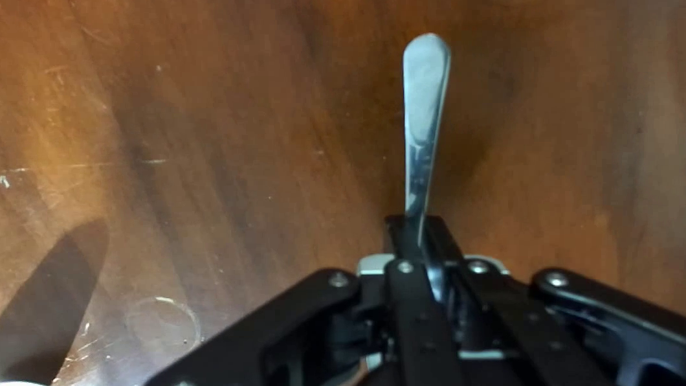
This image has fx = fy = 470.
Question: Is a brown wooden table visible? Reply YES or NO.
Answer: YES

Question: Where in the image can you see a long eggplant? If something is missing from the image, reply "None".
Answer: None

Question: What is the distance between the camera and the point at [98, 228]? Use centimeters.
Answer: 18.7

